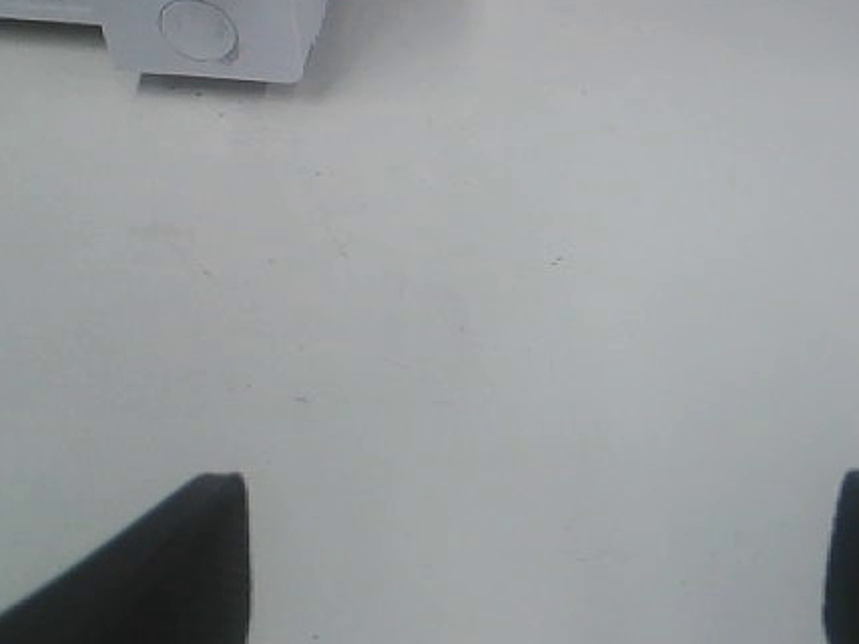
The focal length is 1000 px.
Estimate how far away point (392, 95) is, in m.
0.54
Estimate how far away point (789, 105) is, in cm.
56.2
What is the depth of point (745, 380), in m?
0.44
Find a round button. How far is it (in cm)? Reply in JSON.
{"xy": [197, 27], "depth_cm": 48.4}
